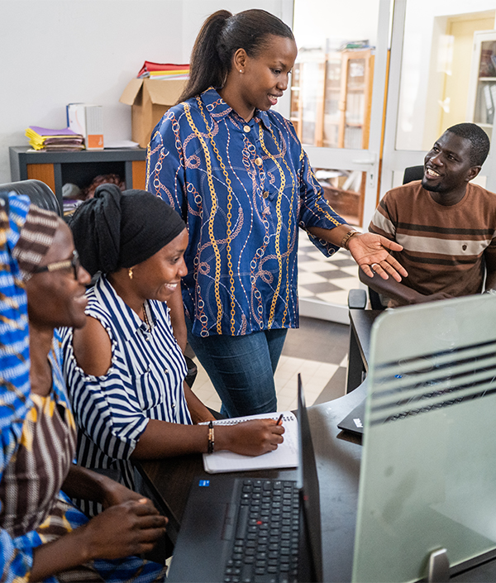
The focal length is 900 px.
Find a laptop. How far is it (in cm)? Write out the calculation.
Location: (355, 419)
Edge pixels: (348, 430), (365, 398)
Apparent size = sqrt((365 - 348)**2 + (430 - 398)**2) = 36 px
Real size ~ 8.0 cm
Depth = focal length * real size / apparent size = 900 * 8.0 / 36 = 200.0 cm
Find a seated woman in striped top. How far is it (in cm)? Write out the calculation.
Location: (137, 343)
Edge pixels: (110, 184), (157, 457)
Apparent size = sqrt((157 - 110)**2 + (457 - 184)**2) = 277 px
Real size ~ 57.3 cm
Depth = focal length * real size / apparent size = 900 * 57.3 / 277 = 186.2 cm
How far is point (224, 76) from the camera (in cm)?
228.9
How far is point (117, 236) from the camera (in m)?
1.850
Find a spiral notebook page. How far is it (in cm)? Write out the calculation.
Location: (258, 461)
Edge pixels: (203, 465), (297, 436)
Apparent size = sqrt((297 - 203)**2 + (465 - 436)**2) = 98 px
Real size ~ 20.0 cm
Depth = focal length * real size / apparent size = 900 * 20.0 / 98 = 183.7 cm
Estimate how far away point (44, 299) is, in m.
1.585
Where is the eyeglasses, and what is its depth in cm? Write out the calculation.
Location: (63, 265)
Edge pixels: (34, 270), (80, 262)
Apparent size = sqrt((80 - 34)**2 + (270 - 262)**2) = 47 px
Real size ~ 8.3 cm
Depth = focal length * real size / apparent size = 900 * 8.3 / 47 = 158.9 cm
